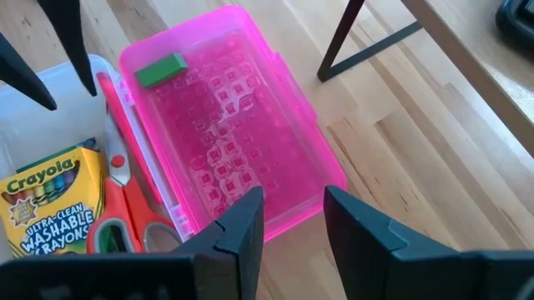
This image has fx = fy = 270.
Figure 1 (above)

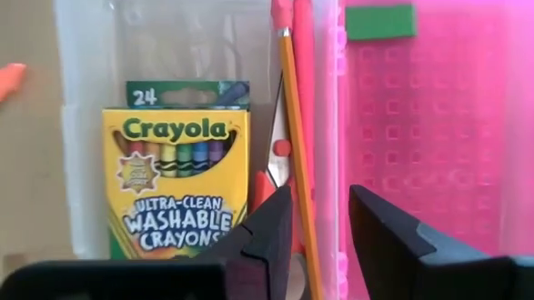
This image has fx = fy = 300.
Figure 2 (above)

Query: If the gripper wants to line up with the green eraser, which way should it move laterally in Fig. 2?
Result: right
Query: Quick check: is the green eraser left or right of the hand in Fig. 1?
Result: left
